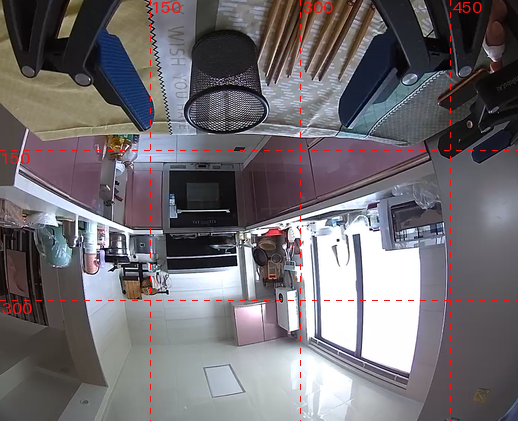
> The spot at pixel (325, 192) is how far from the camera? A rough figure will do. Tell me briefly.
I'd say 116 centimetres.
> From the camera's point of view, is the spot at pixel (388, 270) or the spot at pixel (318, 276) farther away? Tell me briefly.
The more distant is the spot at pixel (318, 276).
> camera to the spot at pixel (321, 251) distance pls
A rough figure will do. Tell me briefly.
About 242 centimetres.
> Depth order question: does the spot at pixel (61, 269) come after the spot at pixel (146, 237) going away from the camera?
no
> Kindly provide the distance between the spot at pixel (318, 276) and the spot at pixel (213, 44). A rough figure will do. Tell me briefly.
About 256 centimetres apart.
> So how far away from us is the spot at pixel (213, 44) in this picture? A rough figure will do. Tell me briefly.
It's roughly 19 centimetres from the lens.
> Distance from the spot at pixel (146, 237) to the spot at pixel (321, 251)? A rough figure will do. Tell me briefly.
Roughly 193 centimetres.
